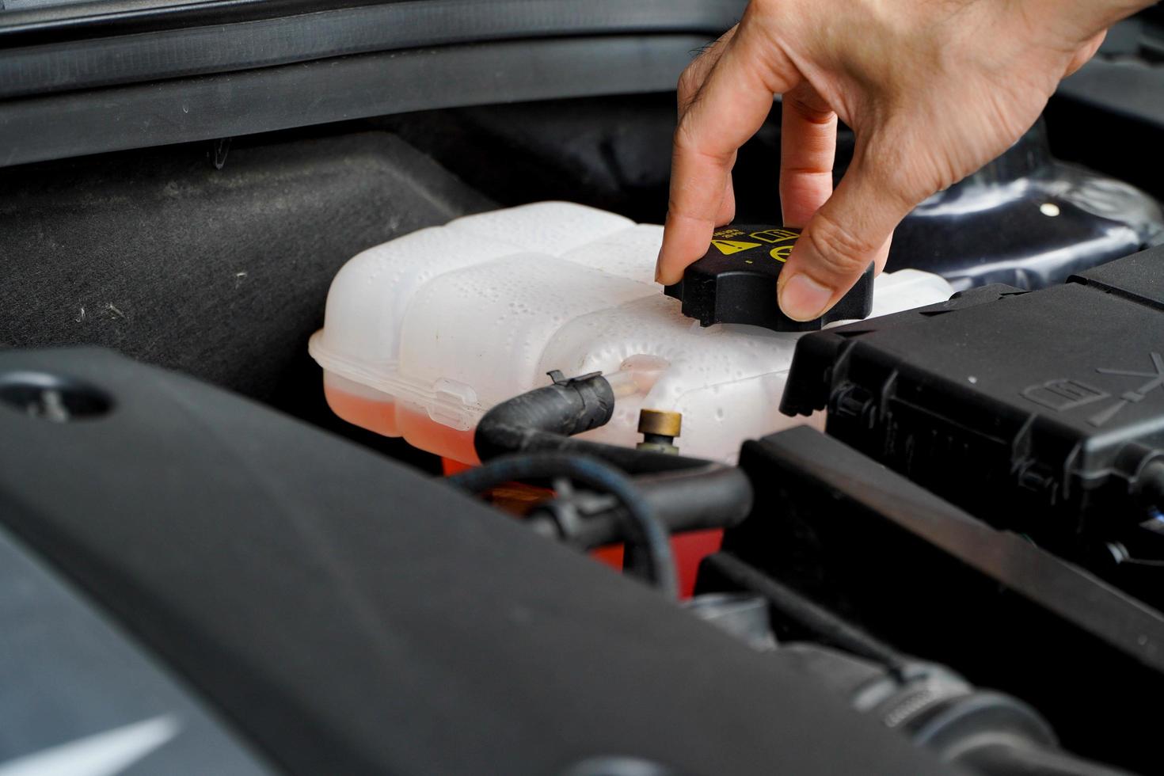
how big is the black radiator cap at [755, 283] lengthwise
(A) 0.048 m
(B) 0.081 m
(B) 0.081 m
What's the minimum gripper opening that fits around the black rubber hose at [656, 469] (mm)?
22 mm
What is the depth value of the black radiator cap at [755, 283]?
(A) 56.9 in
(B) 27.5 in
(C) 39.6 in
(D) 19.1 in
(B) 27.5 in
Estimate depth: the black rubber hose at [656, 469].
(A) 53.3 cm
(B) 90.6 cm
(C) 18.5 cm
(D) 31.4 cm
(A) 53.3 cm
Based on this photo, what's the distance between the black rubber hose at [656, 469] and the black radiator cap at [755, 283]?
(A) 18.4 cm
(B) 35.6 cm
(A) 18.4 cm
